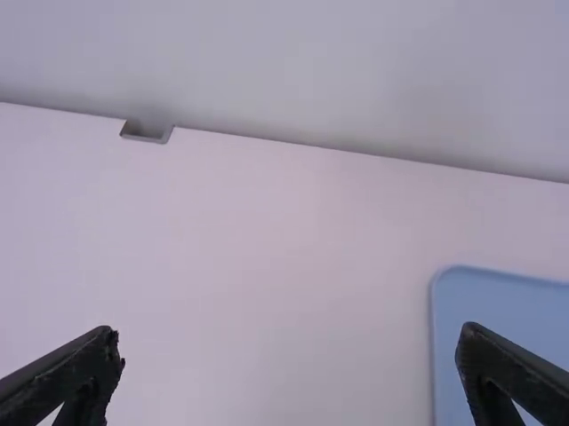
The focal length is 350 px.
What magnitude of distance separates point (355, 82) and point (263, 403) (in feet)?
1.106

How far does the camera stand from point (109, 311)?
0.334m

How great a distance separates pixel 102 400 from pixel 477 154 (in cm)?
47.3

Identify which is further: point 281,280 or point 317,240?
point 317,240

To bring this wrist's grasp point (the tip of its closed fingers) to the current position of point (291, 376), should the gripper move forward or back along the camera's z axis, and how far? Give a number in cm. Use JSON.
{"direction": "forward", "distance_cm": 21.6}

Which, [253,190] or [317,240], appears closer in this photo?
[317,240]

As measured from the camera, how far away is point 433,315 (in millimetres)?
337

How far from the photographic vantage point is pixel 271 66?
0.387 metres

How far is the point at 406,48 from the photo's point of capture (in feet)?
1.130

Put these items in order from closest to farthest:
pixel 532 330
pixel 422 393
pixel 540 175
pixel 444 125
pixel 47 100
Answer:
pixel 422 393 → pixel 532 330 → pixel 444 125 → pixel 540 175 → pixel 47 100

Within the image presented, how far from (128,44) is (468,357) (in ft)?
1.464

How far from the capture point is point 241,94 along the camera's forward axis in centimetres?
42.6

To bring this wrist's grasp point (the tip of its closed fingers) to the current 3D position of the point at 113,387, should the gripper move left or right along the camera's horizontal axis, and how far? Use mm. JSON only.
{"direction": "left", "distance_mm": 47}

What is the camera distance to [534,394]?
0.216 feet

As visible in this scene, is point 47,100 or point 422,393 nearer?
point 422,393

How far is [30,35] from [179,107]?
0.595ft

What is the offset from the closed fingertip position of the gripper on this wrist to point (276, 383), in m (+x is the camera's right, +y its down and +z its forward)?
(-0.008, 0.113, 0.213)

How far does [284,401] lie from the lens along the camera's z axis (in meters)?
0.300

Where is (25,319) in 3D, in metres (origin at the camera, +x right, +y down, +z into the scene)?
(-0.247, 0.097, 0.327)

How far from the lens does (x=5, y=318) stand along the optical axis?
0.327 meters

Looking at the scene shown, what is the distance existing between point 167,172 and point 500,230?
0.393 metres

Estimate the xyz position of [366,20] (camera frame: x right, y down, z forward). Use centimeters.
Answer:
(7.7, -18.7, 32.9)

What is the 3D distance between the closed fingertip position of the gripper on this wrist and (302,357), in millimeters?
244

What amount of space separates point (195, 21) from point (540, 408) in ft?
1.327

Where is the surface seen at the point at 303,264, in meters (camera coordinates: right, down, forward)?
(0.019, 0.050, 0.365)

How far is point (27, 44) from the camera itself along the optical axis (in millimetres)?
417

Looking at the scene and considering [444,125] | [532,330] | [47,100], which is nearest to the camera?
[532,330]
